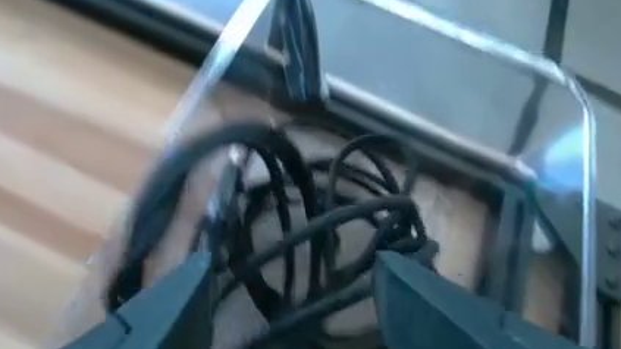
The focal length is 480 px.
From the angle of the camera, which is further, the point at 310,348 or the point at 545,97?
the point at 545,97

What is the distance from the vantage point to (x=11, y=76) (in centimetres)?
26.9

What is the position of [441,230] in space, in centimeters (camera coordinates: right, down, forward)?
(7.8, 3.4, 29.8)

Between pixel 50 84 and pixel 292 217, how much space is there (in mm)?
169

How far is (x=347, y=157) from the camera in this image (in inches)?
11.43

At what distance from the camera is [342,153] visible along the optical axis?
0.29m

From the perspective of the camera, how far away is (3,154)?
0.805 ft

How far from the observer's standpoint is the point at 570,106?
0.26 metres

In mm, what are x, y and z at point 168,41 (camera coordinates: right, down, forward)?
(-94, -87, 305)

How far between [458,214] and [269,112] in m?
0.14

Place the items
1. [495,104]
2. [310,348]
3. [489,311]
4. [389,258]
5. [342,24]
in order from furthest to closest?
[495,104] → [342,24] → [310,348] → [389,258] → [489,311]

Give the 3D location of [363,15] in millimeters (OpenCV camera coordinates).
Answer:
(26, -82, 253)

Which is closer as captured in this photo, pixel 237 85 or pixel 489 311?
pixel 489 311

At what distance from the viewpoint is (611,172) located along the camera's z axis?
62.35 inches

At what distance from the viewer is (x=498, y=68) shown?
0.865 ft

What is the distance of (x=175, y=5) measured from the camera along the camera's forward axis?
31.8cm

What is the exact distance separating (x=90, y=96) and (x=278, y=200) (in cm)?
13.6

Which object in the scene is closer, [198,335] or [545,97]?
[198,335]

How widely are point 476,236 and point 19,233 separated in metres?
0.26

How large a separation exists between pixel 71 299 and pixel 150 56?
16.5 cm

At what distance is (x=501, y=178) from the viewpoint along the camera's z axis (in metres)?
0.31

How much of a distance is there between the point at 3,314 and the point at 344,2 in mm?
229

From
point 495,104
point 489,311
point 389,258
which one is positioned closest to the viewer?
point 489,311
